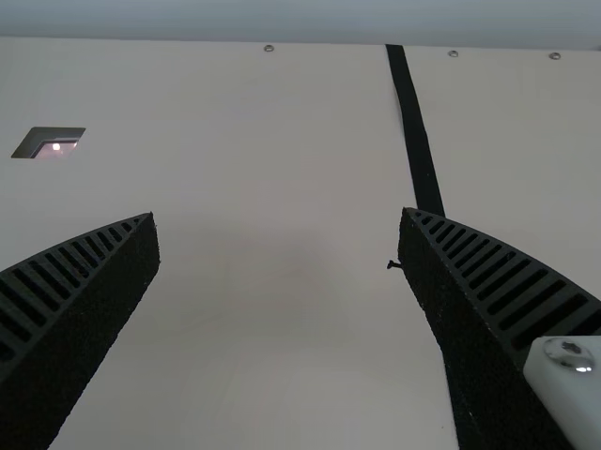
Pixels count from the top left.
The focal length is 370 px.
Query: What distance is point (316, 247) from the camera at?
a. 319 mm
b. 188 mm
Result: a.
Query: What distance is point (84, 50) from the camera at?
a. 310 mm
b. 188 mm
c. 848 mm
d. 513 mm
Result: d.
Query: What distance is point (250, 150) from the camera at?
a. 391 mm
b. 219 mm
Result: a.
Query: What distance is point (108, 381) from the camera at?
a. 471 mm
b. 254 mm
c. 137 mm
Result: b.
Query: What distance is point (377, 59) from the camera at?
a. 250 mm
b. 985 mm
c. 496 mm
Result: c.
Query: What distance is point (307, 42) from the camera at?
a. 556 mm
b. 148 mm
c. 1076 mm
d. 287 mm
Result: a.
